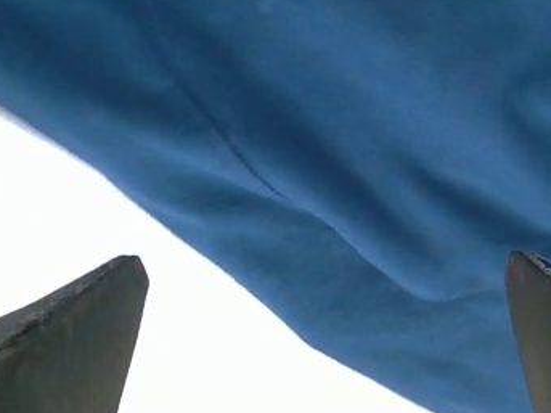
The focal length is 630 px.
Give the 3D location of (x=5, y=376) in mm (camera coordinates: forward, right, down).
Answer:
(90, -37, 23)

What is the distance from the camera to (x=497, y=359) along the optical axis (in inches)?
11.26

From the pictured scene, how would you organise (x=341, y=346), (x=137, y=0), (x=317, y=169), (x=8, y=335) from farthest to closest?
(x=341, y=346), (x=317, y=169), (x=137, y=0), (x=8, y=335)

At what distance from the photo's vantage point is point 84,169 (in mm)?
227

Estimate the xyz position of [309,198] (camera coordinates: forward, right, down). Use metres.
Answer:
(0.219, 0.011, -0.003)

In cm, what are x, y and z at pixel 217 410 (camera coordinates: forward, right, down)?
(33.5, -3.0, 10.5)

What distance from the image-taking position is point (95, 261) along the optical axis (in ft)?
0.85

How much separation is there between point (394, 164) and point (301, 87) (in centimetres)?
4.3

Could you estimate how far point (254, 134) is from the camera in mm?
205

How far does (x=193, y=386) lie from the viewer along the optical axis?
12.58 inches

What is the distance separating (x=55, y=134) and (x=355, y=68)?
0.10 metres

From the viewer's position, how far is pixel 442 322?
0.887ft

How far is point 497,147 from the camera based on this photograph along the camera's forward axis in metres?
0.21

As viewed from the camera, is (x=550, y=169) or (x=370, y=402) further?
(x=370, y=402)

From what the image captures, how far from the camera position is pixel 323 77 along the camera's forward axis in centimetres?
19.3

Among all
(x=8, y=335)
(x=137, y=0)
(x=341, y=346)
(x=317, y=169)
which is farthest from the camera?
(x=341, y=346)

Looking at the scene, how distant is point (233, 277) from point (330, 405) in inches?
4.73

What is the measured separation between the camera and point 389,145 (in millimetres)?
208

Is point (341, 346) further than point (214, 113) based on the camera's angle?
Yes

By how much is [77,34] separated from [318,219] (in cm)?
10.1

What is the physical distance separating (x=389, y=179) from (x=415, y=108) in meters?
0.03

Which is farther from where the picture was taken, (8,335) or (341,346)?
(341,346)

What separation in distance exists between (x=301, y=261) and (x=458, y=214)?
63 mm
